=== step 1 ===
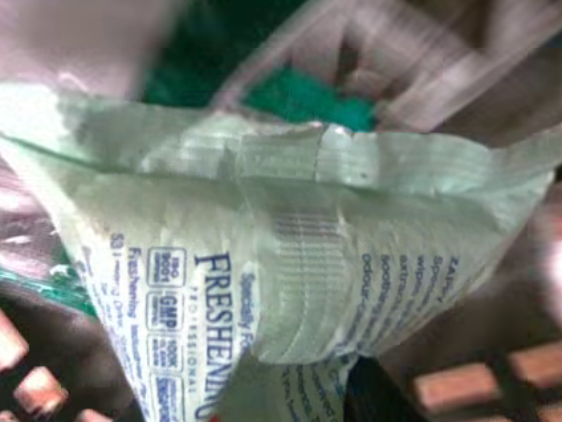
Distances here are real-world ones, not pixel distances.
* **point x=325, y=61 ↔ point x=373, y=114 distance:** 2.3 cm
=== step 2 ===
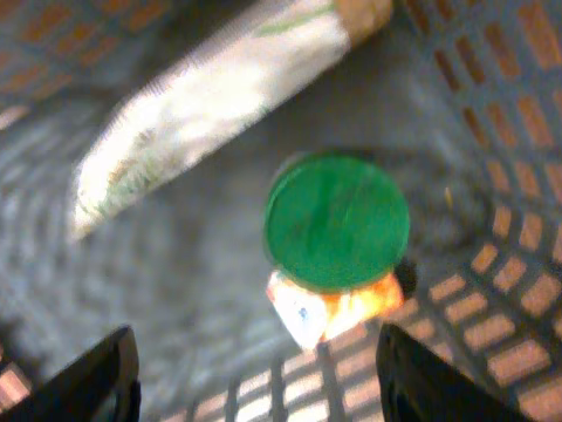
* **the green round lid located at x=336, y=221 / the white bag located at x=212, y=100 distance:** 9.6 cm
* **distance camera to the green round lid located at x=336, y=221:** 17.1 cm
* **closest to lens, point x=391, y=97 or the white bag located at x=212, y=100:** the white bag located at x=212, y=100
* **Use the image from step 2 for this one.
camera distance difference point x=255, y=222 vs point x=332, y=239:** 8.5 cm
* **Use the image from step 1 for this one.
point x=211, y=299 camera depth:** 7.2 cm
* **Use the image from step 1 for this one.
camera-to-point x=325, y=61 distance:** 13.5 cm
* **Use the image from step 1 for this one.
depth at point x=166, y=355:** 7.0 cm
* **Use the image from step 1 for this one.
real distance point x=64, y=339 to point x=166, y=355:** 14.5 cm
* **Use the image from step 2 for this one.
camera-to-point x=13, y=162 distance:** 25.0 cm
